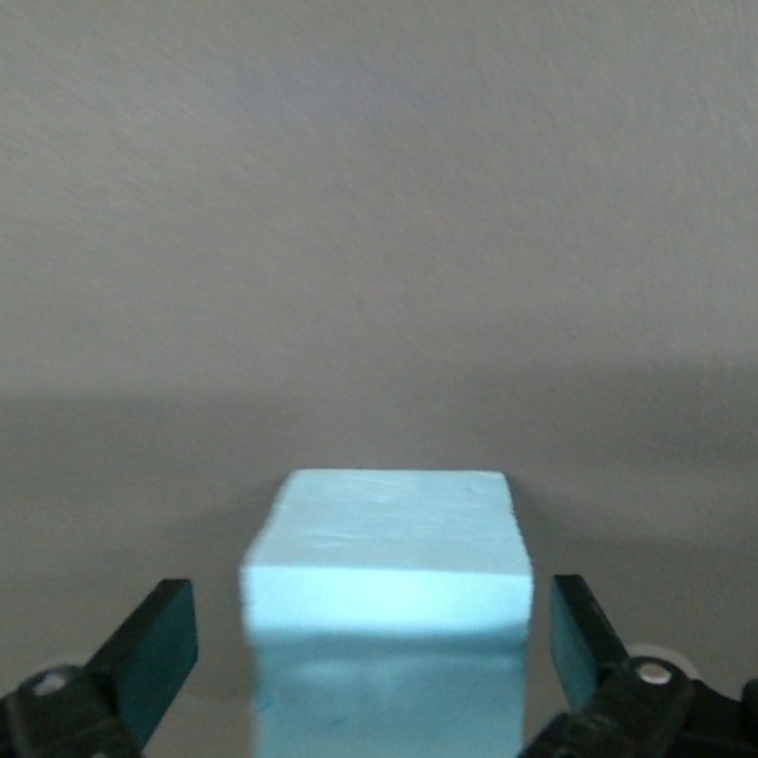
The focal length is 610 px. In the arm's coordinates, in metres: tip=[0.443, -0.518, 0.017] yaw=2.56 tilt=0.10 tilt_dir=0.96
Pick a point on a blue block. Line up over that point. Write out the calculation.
Blue block: pixel (386, 608)
Where the gripper would land: (375, 617)
Offset right in the picture ≈ 0.005 m
Offset up in the picture ≈ 0.018 m
Picture right, in the arm's axes = (cos(yaw), sin(yaw)) = (cos(2.56), sin(2.56)) = (-0.836, 0.549)
Picture up, in the arm's axes = (-sin(yaw), cos(yaw)) = (-0.549, -0.836)
Move = offset right × picture right + offset up × picture up = 0.005 × (-0.836, 0.549) + 0.018 × (-0.549, -0.836) = (-0.014, -0.012) m
Goal = tip + move = (0.443, -0.518) + (-0.014, -0.012) = (0.429, -0.530) m
Distance to move = √((-0.014)² + (-0.012)²) = 0.018 m
Lined up before the move (within 0.02 m)? 0.018 < 0.02, so yes
